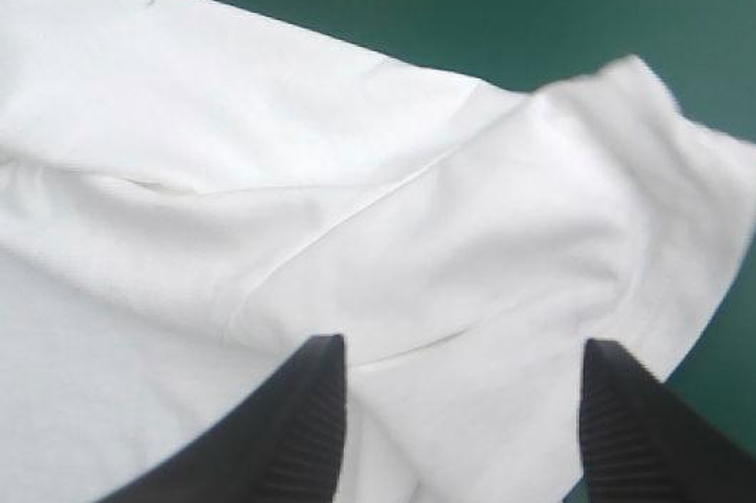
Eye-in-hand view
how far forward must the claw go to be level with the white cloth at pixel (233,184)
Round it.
18 centimetres
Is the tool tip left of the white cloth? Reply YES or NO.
NO
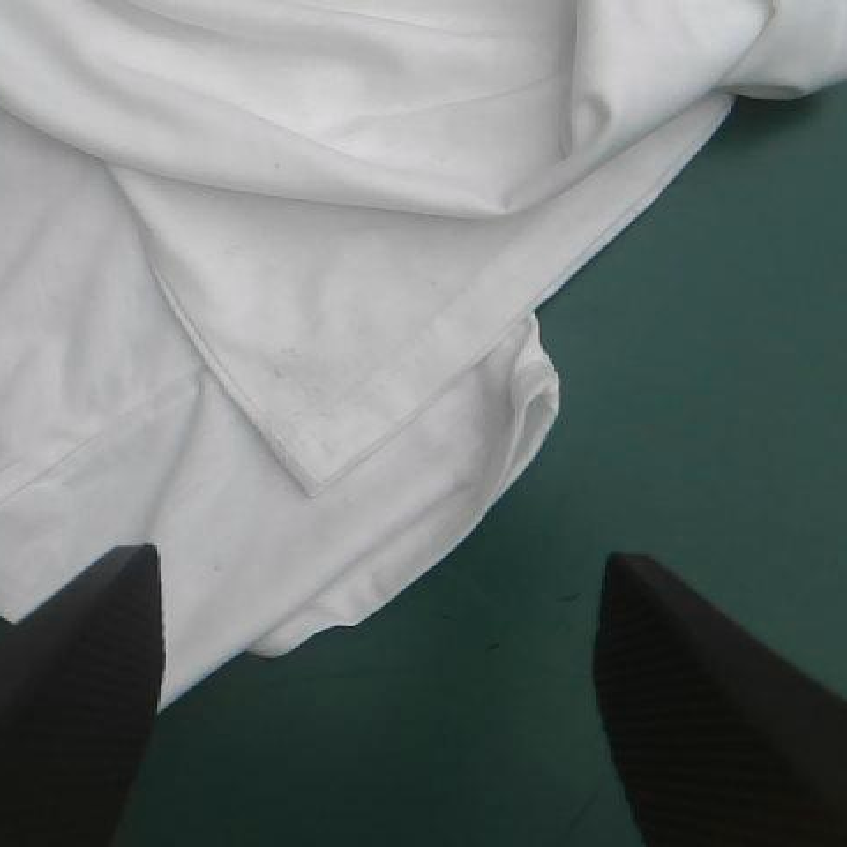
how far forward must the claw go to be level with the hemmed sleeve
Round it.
24 centimetres
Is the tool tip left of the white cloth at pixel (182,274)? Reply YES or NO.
NO
